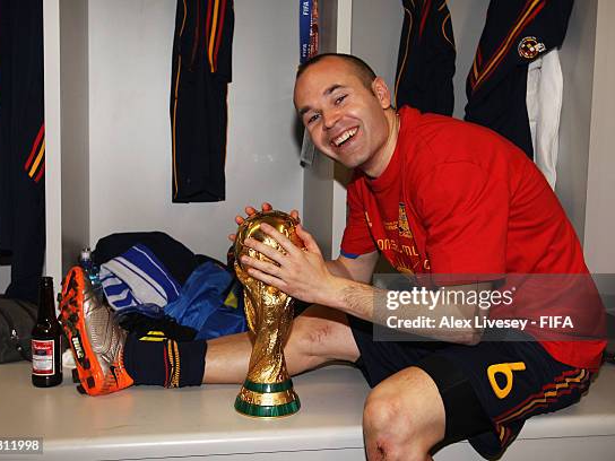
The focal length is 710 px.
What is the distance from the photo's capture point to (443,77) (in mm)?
2318

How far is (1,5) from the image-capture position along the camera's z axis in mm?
2137

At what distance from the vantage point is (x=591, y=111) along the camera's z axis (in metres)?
2.04

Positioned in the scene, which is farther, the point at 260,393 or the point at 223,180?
the point at 223,180

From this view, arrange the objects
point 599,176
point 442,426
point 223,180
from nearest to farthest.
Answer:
point 442,426
point 599,176
point 223,180

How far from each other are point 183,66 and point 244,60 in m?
0.32

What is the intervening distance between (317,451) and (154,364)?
47 centimetres

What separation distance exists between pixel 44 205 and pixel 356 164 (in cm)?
108

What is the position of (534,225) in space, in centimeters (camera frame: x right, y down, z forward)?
(49, -1, 153)

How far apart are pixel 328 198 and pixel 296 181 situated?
505 millimetres

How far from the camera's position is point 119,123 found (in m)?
2.55

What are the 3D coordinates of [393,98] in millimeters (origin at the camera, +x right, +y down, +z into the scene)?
(300, -458, 2471)

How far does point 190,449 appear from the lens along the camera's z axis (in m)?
1.48

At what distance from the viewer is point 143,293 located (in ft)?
6.88

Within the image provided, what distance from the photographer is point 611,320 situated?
6.69 ft

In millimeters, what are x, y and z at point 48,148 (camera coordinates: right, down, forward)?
(-703, -222, 1931)

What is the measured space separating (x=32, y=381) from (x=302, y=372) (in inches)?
27.1

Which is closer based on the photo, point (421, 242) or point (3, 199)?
point (421, 242)

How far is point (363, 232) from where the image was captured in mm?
1898

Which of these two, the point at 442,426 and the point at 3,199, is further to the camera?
the point at 3,199

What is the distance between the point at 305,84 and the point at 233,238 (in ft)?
1.28

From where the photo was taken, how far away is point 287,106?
264 cm

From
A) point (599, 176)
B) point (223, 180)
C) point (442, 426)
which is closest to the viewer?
point (442, 426)
